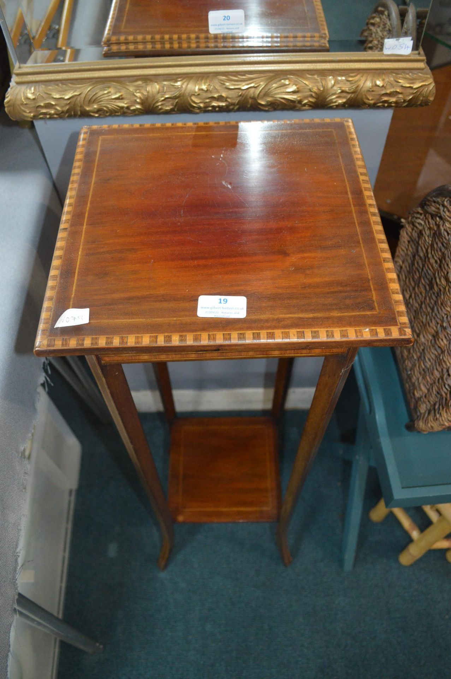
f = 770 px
Q: What's the z-distance of the tapered table leg near (135, 443) from the camera? Use meters. Reply in plain English.
A: 1.38 meters from the camera.
